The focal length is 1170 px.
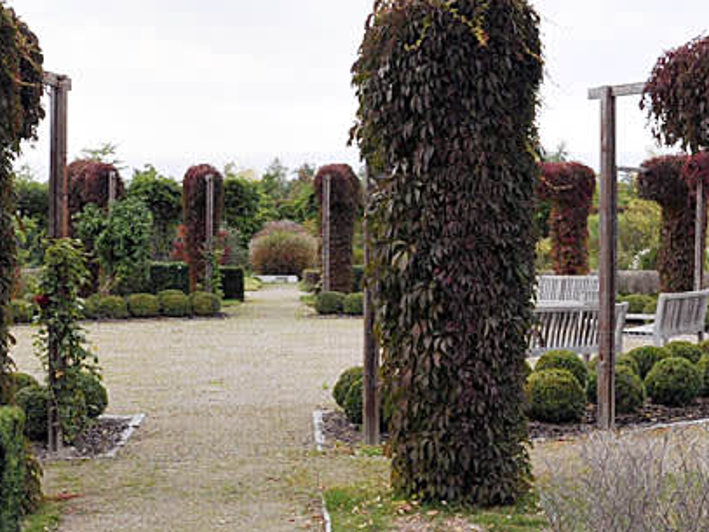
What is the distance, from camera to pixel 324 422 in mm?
9985

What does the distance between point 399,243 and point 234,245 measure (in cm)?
2237

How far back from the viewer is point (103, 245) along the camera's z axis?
2396 centimetres

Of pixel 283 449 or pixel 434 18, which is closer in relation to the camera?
pixel 434 18

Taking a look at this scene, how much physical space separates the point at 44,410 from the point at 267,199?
33.3 m

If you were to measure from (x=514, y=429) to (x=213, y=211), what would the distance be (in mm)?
19267

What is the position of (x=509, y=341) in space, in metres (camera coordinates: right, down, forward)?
(0.90, 0.43, 6.71)

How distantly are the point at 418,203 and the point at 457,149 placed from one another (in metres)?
0.38

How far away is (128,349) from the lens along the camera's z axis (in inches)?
654

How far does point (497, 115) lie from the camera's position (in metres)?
6.67

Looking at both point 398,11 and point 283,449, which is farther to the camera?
point 283,449

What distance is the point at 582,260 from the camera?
72.5 ft

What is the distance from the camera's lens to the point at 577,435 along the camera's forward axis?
360 inches

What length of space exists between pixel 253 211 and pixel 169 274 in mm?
6002

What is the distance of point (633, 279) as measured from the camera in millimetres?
22664

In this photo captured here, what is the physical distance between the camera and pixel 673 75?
311 inches

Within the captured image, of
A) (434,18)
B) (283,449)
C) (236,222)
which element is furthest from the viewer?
(236,222)

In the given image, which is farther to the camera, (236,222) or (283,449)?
(236,222)

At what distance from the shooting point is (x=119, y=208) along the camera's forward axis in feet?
78.5

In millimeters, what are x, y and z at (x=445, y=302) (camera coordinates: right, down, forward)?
(521, 208, 6638)

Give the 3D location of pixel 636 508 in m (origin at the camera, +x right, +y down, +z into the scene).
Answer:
(1.12, 0.96, 4.57)

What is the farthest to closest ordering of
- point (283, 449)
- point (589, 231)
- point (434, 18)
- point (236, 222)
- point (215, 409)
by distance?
point (236, 222) → point (589, 231) → point (215, 409) → point (283, 449) → point (434, 18)

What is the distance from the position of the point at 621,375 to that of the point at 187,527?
4570 mm
